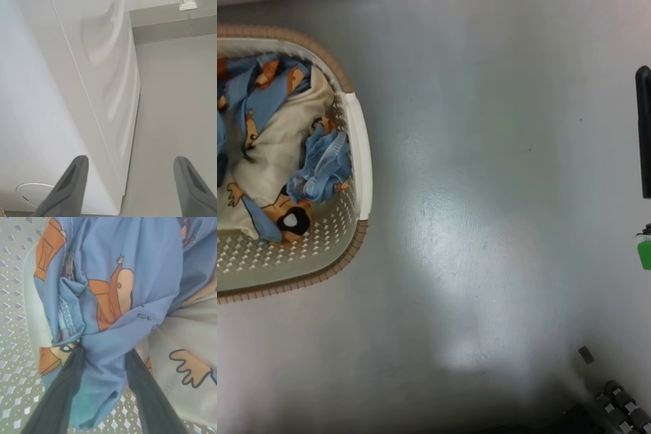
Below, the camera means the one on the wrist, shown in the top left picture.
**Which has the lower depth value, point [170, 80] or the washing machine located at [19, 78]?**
the washing machine located at [19, 78]

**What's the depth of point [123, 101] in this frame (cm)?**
45.3 cm

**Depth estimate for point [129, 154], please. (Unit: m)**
0.493 m

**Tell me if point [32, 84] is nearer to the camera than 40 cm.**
yes

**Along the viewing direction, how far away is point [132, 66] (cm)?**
60.2 cm

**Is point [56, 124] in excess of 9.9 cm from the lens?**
yes

